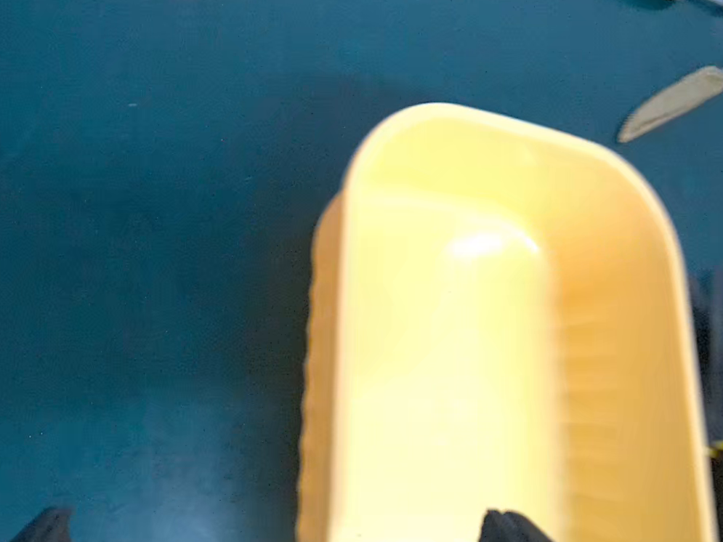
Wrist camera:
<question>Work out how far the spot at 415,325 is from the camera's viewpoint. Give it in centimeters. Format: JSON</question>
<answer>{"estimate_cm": 25}</answer>
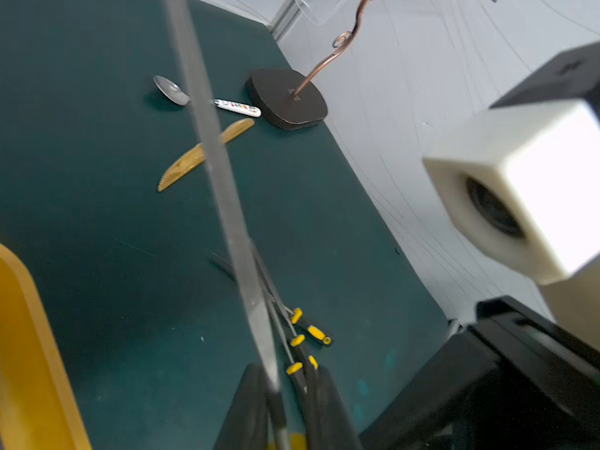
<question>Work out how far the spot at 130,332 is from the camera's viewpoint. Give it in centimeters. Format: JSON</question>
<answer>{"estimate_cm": 26}</answer>
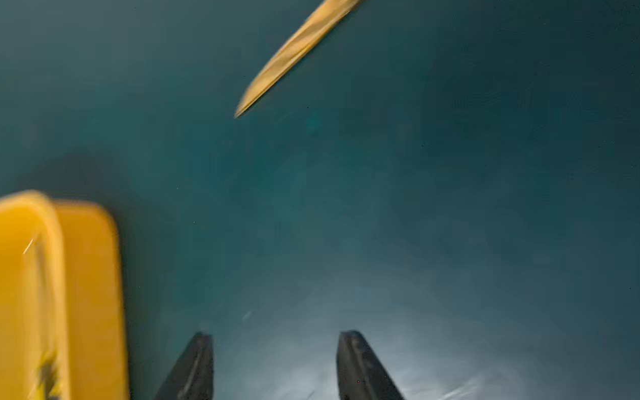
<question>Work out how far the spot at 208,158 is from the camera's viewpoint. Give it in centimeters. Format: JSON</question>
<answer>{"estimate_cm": 28}</answer>
